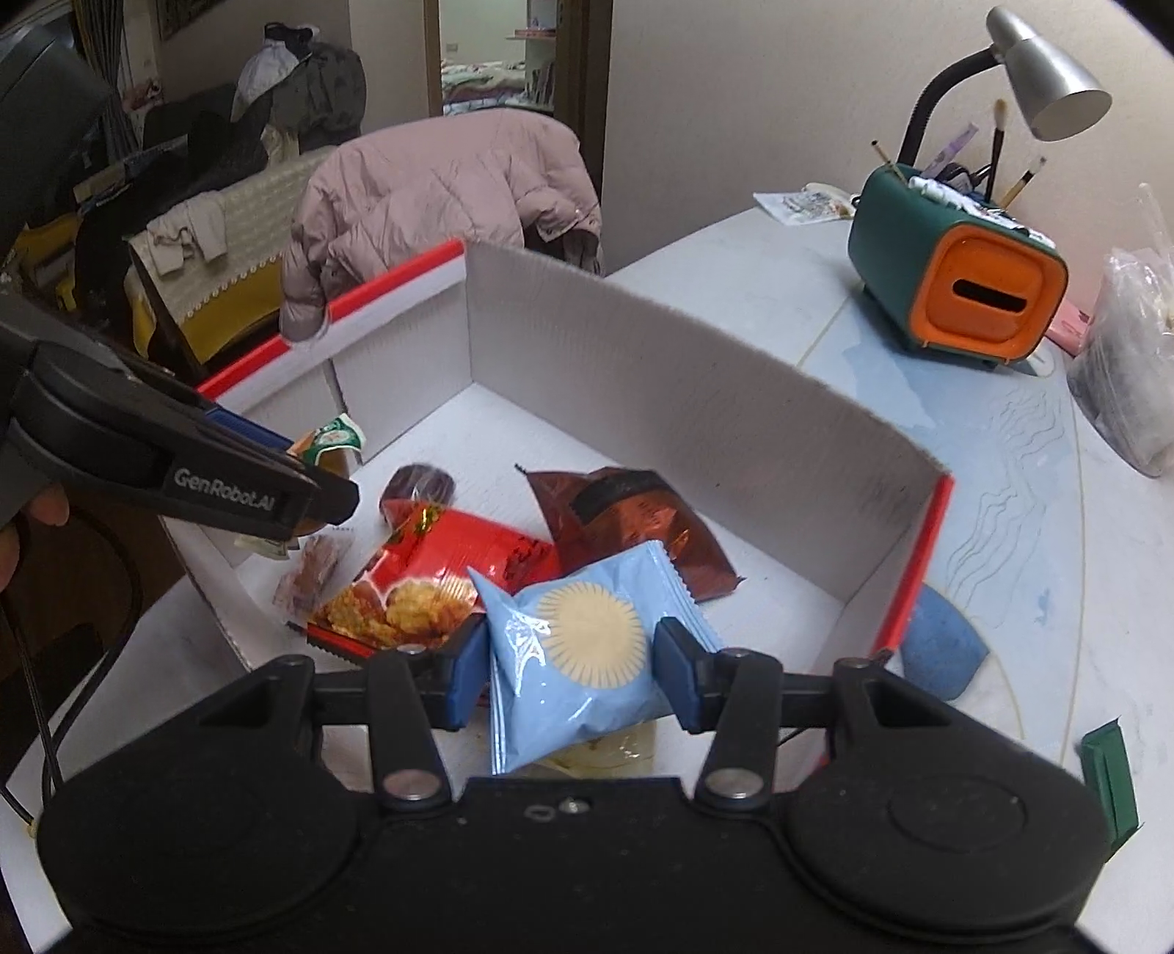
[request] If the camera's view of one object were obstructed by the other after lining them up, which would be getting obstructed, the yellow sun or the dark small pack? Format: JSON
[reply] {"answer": "the dark small pack"}
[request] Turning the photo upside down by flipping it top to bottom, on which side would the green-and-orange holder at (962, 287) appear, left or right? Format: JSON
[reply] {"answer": "right"}
